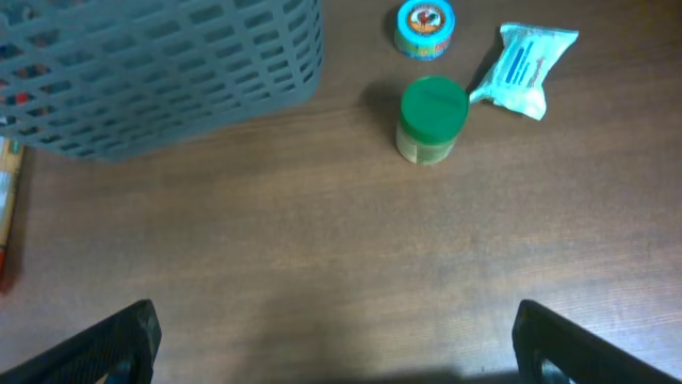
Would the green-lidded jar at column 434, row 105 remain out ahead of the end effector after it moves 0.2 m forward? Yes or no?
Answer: Yes
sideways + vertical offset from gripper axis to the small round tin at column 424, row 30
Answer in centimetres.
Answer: Right by 10.5 cm, up by 7.5 cm
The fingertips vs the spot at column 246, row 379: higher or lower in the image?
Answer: Higher
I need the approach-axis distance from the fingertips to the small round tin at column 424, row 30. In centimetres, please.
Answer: Approximately 40.2 cm
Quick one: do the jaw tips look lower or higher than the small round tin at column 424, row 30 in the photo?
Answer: Lower
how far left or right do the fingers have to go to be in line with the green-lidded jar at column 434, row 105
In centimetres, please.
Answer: Right by 9.3 cm
